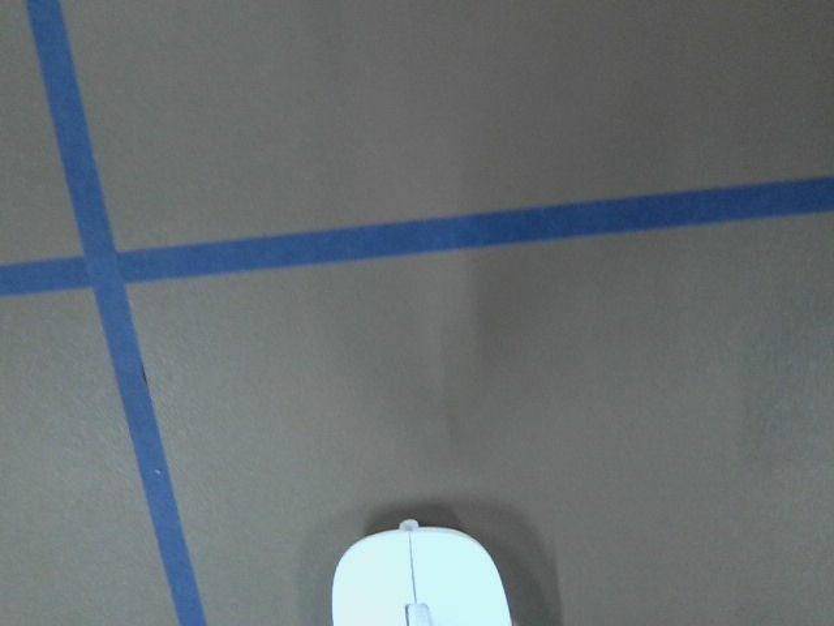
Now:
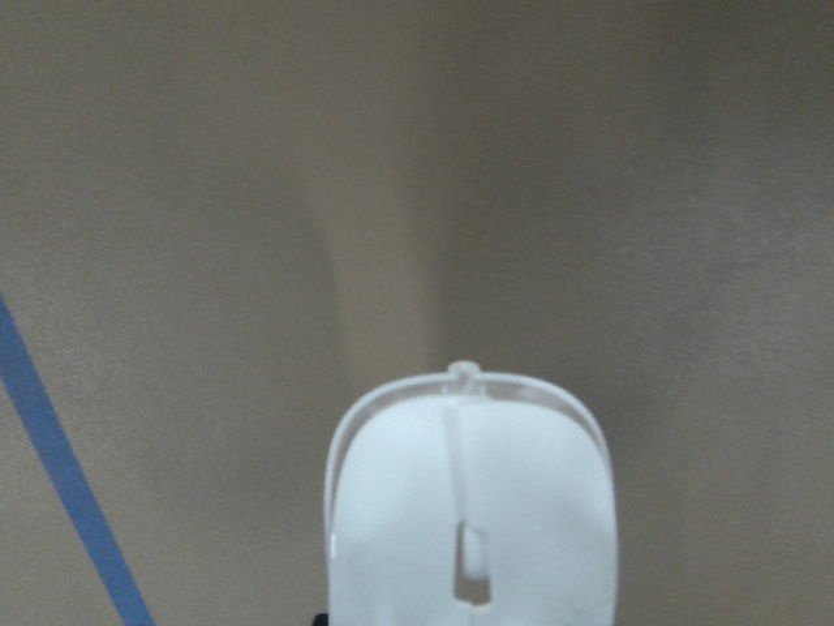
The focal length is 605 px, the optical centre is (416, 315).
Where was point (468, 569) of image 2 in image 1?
out of view
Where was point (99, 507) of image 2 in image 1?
out of view
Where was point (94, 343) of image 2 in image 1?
[244, 570]
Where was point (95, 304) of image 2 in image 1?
[249, 542]
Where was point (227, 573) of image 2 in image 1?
out of view
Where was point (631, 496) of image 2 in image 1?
out of view
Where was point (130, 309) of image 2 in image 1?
[274, 547]
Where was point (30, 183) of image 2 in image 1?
[218, 456]
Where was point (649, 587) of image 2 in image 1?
out of view
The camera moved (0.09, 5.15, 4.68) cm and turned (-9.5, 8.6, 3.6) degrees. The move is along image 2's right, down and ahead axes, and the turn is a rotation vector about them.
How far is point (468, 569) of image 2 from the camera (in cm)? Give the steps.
In image 1: out of view, so can't triangulate
Estimated depth ≈ 15.2 cm
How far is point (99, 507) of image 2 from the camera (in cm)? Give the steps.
In image 1: out of view, so can't triangulate
Estimated depth ≈ 18.7 cm
